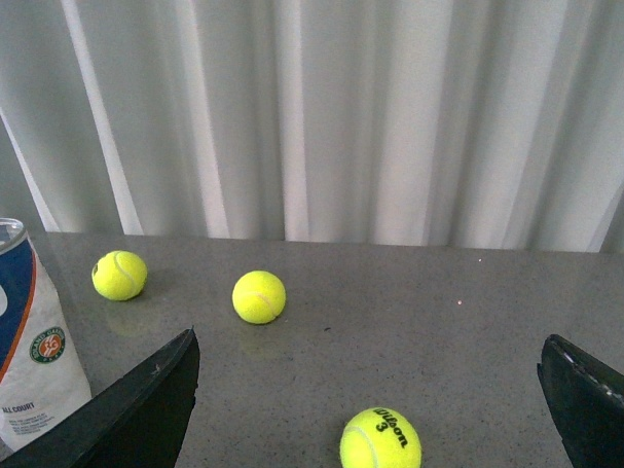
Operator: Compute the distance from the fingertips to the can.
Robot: The gap is 13 inches.
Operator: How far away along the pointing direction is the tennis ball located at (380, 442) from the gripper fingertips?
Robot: 5 inches forward.
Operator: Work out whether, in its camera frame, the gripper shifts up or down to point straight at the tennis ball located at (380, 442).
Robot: It has to go down to point at the tennis ball located at (380, 442).
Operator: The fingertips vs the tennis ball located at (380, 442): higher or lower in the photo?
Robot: The fingertips are higher in the photo.
